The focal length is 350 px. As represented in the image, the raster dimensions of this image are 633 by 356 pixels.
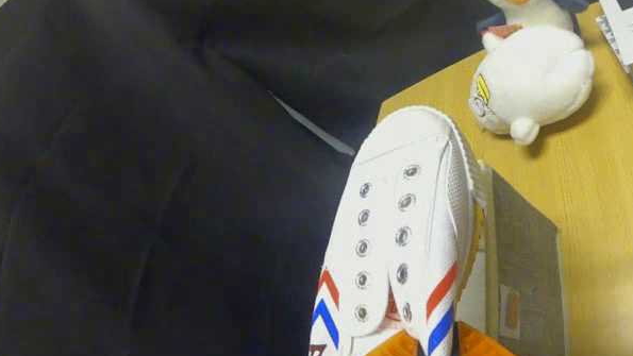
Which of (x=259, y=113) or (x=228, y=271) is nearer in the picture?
(x=228, y=271)

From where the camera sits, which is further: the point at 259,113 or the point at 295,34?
the point at 259,113

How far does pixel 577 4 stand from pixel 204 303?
1.018 m

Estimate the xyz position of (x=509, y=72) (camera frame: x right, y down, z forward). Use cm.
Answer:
(22.9, -15.7, 36.9)

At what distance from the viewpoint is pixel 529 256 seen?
0.774ft

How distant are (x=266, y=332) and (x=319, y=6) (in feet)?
3.118

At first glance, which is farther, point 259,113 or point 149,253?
point 259,113

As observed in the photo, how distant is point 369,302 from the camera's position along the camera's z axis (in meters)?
0.139

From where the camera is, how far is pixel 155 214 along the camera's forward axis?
781 millimetres

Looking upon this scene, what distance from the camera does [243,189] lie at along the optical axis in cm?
94.4

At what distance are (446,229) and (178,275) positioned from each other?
2.621ft

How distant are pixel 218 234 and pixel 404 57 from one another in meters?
0.689

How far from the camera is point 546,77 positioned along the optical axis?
335 millimetres

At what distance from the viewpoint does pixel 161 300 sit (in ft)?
2.365

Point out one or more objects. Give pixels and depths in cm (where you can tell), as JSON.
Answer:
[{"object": "storage box", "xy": [529, 276], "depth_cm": 22.4}, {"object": "white shoe", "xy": [396, 239]}, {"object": "round white plush toy", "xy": [534, 82], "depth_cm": 34.5}]

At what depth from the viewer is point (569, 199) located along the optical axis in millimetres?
326

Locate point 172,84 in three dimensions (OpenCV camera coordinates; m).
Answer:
(-0.411, -0.280, 0.869)

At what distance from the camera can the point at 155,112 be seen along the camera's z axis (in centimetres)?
82.8
